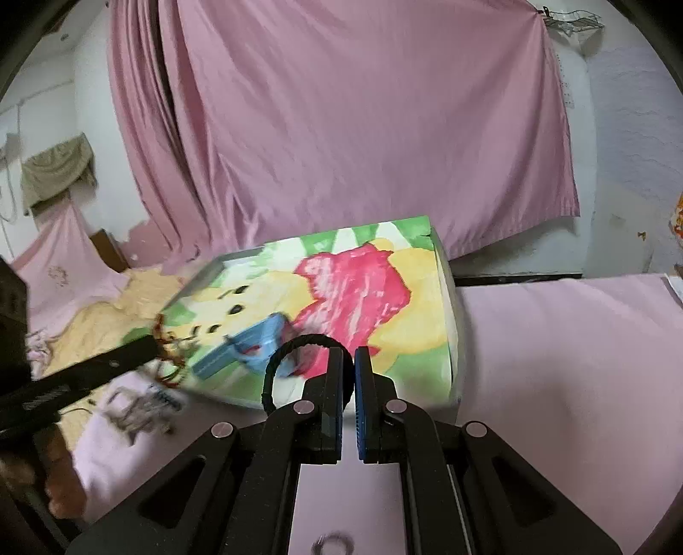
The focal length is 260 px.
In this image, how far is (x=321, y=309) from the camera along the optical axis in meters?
0.277

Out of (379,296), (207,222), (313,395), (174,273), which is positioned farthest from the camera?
(174,273)

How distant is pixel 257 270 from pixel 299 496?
1.032 ft

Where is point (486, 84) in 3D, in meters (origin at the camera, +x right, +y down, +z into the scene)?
(0.490, -0.694, 0.592)

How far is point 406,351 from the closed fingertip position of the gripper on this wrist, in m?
0.089

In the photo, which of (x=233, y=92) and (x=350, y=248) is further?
(x=233, y=92)

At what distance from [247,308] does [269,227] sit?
0.681 meters

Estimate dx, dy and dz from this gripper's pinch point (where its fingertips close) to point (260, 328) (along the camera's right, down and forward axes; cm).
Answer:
(-7.8, 0.1, 10.4)

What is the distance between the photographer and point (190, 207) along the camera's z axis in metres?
1.249

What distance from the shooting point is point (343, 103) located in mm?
751

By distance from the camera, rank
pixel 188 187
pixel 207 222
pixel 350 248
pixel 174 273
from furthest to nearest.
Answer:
pixel 174 273 → pixel 207 222 → pixel 188 187 → pixel 350 248

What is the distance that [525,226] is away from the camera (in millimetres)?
829

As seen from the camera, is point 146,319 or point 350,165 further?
point 146,319

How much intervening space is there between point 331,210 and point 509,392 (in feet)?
2.882

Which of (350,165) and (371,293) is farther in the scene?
(350,165)

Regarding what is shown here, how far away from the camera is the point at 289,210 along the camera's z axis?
0.930 m

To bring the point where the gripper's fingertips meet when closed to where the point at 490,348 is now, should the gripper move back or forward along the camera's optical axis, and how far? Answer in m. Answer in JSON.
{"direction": "forward", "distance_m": 0.054}

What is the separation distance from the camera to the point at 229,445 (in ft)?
0.187

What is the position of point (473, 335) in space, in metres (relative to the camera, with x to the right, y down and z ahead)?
(0.109, 0.040, 0.199)

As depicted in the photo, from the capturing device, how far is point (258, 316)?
0.289 m

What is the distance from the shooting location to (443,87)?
64.7 centimetres

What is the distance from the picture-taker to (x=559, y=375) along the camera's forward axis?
139mm

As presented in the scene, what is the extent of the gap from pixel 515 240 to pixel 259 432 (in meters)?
1.211

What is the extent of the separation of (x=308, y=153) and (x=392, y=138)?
0.304 meters

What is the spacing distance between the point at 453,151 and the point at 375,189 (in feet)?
1.042

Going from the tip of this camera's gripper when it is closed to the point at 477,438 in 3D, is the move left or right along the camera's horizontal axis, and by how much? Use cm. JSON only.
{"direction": "right", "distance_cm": 3.8}

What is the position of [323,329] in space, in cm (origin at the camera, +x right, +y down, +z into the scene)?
(-1.9, 4.0, 24.9)
